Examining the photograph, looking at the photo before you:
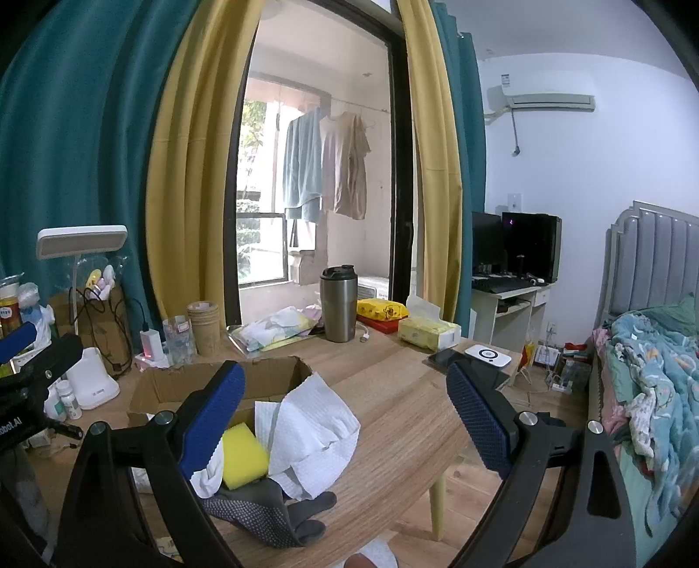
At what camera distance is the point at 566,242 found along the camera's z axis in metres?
1.459

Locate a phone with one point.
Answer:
(473, 366)

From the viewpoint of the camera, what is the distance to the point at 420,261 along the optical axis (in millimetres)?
1060

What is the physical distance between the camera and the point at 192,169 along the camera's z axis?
502 millimetres

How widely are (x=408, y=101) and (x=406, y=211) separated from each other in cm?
60.4

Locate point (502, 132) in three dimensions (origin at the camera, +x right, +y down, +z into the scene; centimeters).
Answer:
(129.6, -126.5, 168.3)

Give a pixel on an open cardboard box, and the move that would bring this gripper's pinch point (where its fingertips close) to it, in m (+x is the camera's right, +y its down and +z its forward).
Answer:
(184, 385), offset (-0.256, 0.120, 0.220)

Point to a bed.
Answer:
(655, 372)

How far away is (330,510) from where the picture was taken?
0.204 m

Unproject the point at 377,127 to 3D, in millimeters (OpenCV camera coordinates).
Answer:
(177, -878, 1304)

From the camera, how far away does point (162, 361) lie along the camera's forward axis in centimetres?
44.3

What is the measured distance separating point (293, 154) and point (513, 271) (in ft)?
5.348

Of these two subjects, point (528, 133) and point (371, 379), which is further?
point (528, 133)

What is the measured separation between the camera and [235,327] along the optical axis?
693 millimetres

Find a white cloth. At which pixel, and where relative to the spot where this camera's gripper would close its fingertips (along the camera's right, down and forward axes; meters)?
[310,428], offset (-0.039, 0.121, 0.136)

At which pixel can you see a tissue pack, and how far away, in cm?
(428, 332), 54.7 cm

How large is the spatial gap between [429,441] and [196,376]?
1.157 feet

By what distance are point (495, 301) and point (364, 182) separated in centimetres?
105.2

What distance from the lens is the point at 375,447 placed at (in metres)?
0.300

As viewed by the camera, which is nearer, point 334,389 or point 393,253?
point 334,389

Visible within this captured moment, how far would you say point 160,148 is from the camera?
43.7 centimetres

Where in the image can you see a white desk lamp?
(81, 245)
